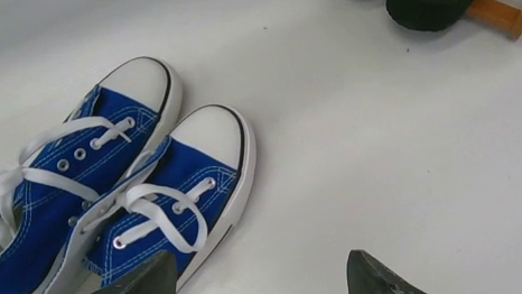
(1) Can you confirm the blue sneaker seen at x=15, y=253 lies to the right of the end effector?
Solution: no
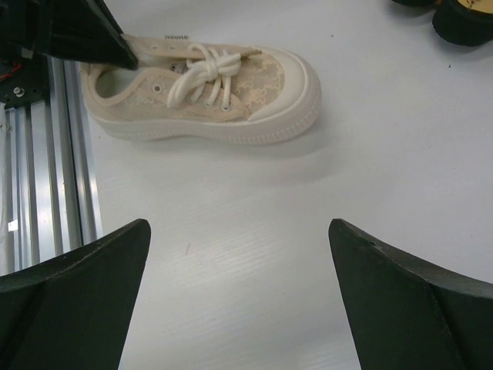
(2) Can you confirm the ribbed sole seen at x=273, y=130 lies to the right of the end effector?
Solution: yes
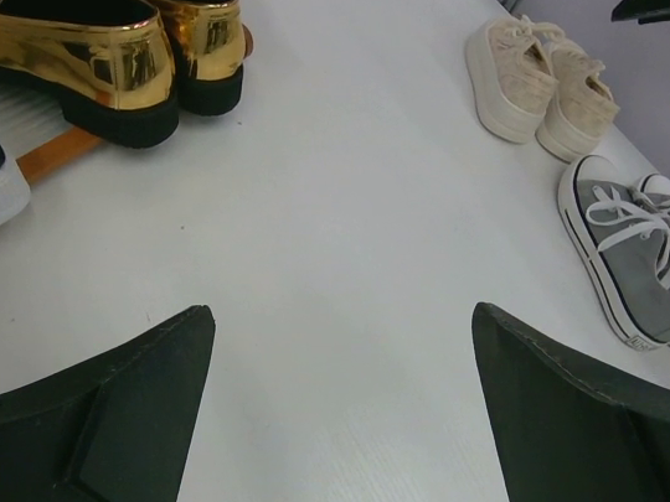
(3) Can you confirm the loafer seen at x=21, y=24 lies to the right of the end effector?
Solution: no
